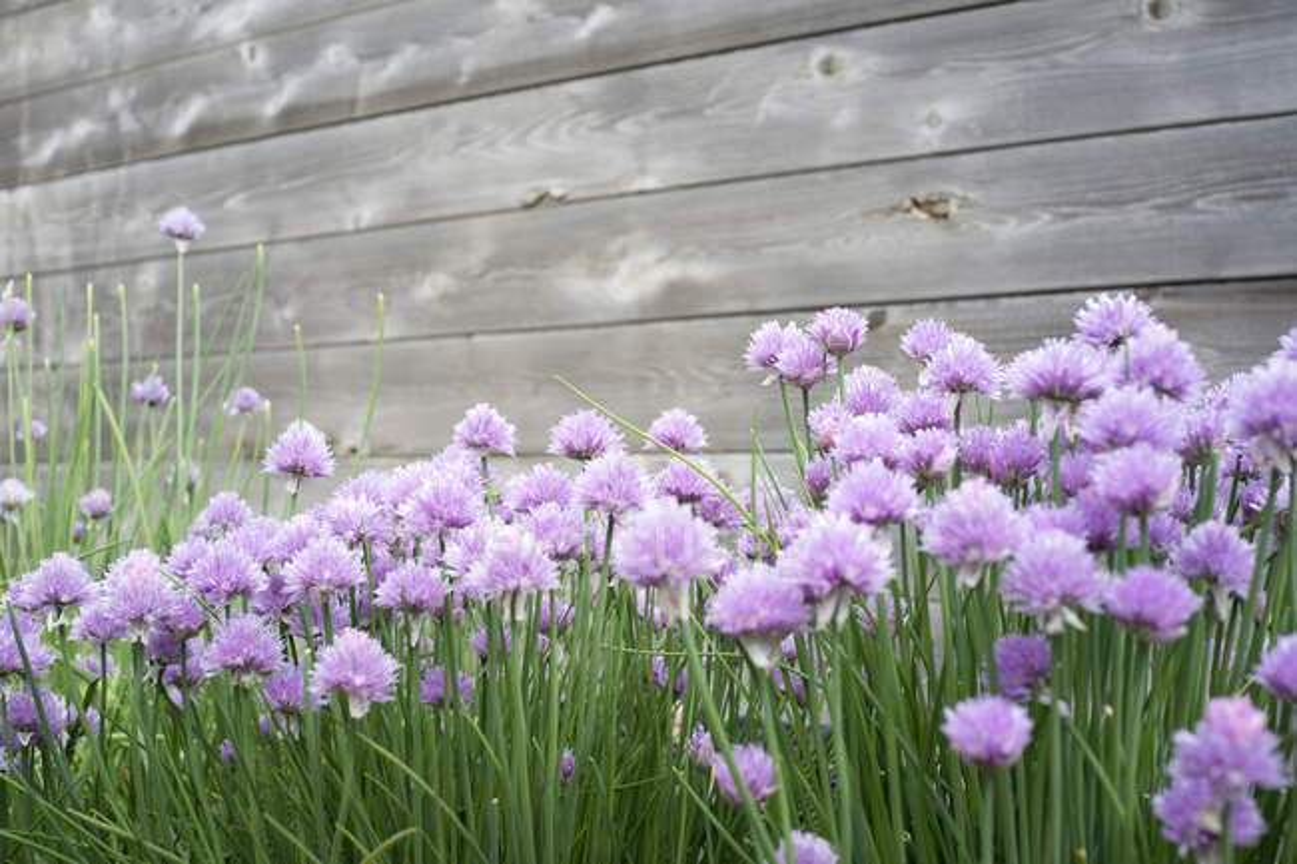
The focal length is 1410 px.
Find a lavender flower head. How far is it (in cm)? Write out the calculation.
Location: (665, 553)
Edges: (645, 505), (687, 613)
Span in pixels = sqrt((687 - 645)**2 + (613 - 505)**2) = 116 px
Actual span ~ 3.7 cm
Distance from the camera = focal length * actual span / span in pixels = 1410 * 3.7 / 116 = 45.0 cm
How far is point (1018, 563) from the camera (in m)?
0.432
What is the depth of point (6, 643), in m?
0.665
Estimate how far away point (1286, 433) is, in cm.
44.4
